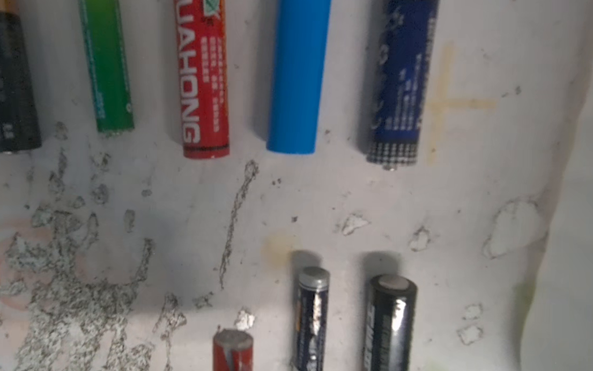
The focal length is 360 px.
The spot at column 37, row 68 — depth (centimetres)? No need to be exact. Answer: 9
Give the depth of the spot at column 418, row 169 relative to the camera. In centimetres, please. No need to be exact. Answer: 12
Which is closest to the camera between the spot at column 462, row 261 and the spot at column 419, row 30? Answer: spot at column 419, row 30
